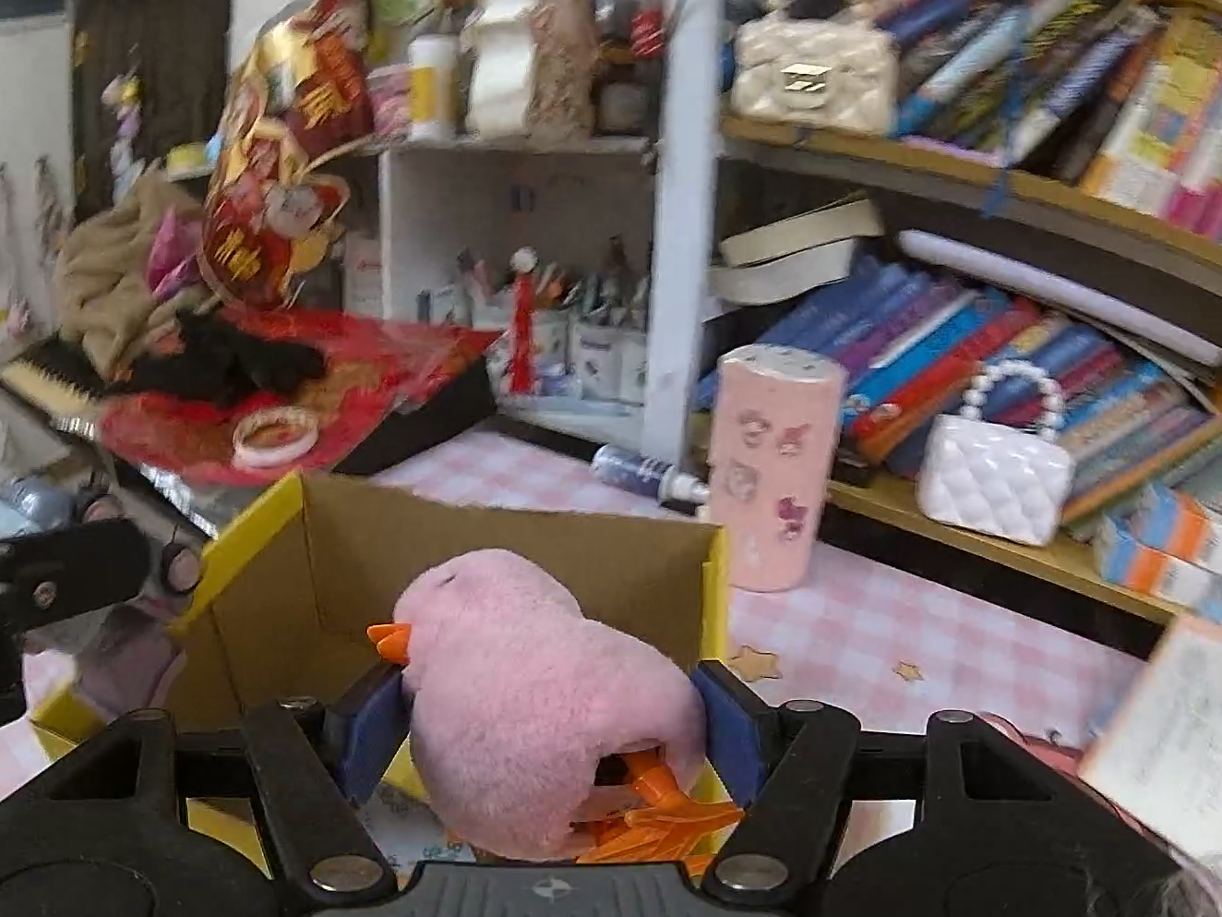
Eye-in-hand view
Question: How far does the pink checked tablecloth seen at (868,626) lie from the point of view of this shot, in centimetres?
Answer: It's 46.8 centimetres away.

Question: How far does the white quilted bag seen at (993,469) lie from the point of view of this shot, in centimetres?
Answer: It's 47.9 centimetres away.

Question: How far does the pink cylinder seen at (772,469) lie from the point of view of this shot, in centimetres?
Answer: It's 45.8 centimetres away.

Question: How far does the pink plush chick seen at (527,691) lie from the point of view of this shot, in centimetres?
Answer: It's 11.4 centimetres away.

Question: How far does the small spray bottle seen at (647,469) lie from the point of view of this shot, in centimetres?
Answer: It's 61.7 centimetres away.

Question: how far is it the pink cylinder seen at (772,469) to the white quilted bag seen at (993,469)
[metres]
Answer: Roughly 0.212 metres.

